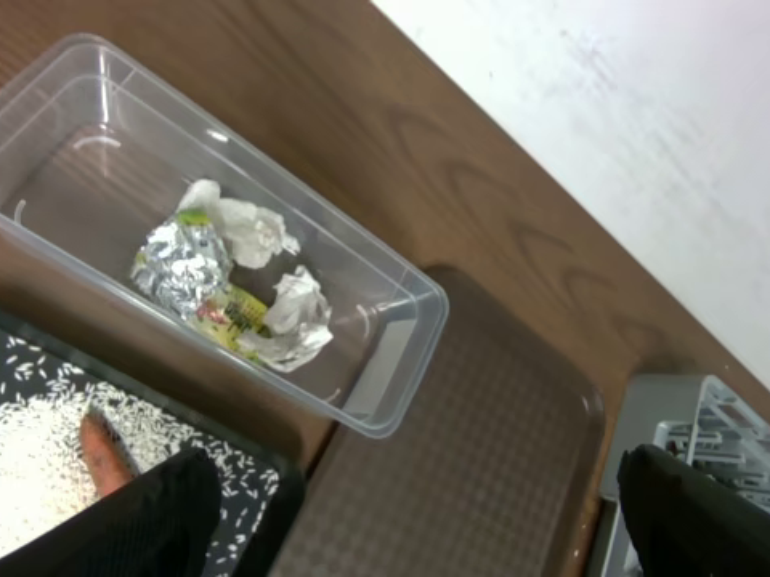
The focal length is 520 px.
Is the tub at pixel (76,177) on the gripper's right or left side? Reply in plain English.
Relative to the end effector, the tub at pixel (76,177) falls on the left.
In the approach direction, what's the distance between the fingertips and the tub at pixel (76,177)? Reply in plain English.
The fingertips would draw level with the tub at pixel (76,177) after a forward move of 31.6 centimetres.
